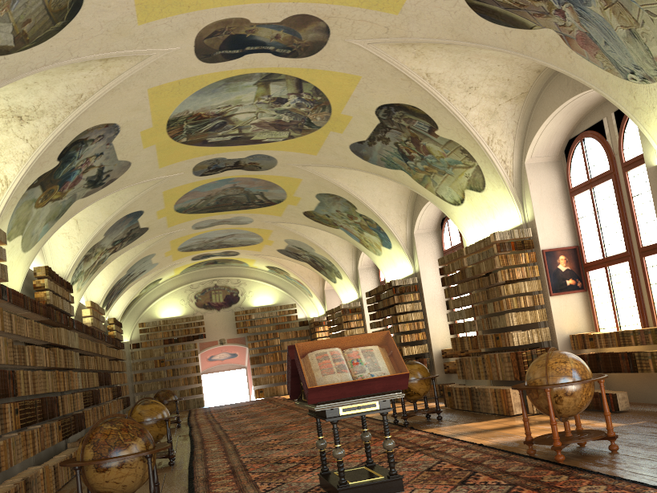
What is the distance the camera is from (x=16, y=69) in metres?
10.2

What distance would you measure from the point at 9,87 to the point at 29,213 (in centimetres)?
374

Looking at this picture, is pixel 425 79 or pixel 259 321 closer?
pixel 425 79

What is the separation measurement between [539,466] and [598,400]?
16.5 ft

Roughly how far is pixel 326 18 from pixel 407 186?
7.78 m

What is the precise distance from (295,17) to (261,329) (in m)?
27.8

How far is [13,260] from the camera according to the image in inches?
600

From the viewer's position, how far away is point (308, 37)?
42.4ft

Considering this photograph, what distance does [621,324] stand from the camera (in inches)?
555

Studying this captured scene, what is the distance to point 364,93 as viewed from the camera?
49.9 feet

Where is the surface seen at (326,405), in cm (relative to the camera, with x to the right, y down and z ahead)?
(-3, 188, 838)

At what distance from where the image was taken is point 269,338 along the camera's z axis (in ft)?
126

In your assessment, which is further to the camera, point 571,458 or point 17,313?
point 17,313

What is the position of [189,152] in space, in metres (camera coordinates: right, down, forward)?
(-3.57, -2.41, 18.39)

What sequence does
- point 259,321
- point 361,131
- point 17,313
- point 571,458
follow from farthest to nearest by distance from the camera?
point 259,321 > point 361,131 > point 17,313 > point 571,458

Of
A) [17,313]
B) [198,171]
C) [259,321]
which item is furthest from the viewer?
[259,321]

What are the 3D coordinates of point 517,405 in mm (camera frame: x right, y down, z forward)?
(3862, 3246, 14491)

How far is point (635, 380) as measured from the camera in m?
13.8

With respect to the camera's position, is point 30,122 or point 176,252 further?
point 176,252

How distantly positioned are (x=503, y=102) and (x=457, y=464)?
26.0 feet

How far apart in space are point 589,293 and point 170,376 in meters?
26.7

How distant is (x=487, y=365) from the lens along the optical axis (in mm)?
16158

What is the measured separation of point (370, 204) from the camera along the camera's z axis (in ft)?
73.4
